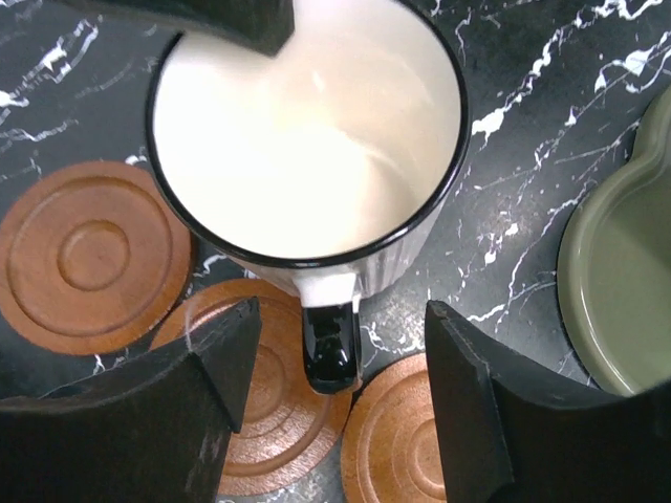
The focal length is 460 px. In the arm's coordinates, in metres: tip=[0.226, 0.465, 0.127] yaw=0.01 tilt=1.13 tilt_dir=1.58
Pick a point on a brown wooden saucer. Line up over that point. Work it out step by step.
Brown wooden saucer: pixel (390, 461)
Spot straight below the gripper: (338, 309)
Offset right in the picture ≈ 0.021 m
Offset up in the picture ≈ -0.064 m
Picture right, in the arm's axes = (cos(yaw), sin(yaw)) = (cos(0.01), sin(0.01)) = (1.000, 0.010)
Picture up, in the arm's axes = (-sin(yaw), cos(yaw)) = (-0.010, 1.000)
Move = offset right × picture right + offset up × picture up = 0.021 × (1.000, 0.010) + (-0.064) × (-0.010, 1.000) = (0.022, -0.064) m
Target = tip + move = (0.226, 0.465) + (0.022, -0.064) = (0.248, 0.401) m
Length of the move = √(0.022² + (-0.064)²) = 0.068 m
Lined up before moving (within 0.02 m)? 0.068 ≥ 0.02, so no
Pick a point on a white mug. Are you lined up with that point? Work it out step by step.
White mug: pixel (307, 140)
Spot straight below the gripper: (338, 309)
Offset right in the picture ≈ -0.011 m
Offset up in the picture ≈ 0.062 m
Picture right, in the arm's axes = (cos(yaw), sin(yaw)) = (cos(0.01), sin(0.01)) = (1.000, 0.010)
Picture up, in the arm's axes = (-sin(yaw), cos(yaw)) = (-0.010, 1.000)
Move = offset right × picture right + offset up × picture up = -0.011 × (1.000, 0.010) + 0.062 × (-0.010, 1.000) = (-0.012, 0.062) m
Target = tip + move = (0.226, 0.465) + (-0.012, 0.062) = (0.214, 0.527) m
Length of the move = √((-0.012)² + 0.062²) = 0.063 m
Lined up (within 0.02 m)? 0.063 ≥ 0.02, so no
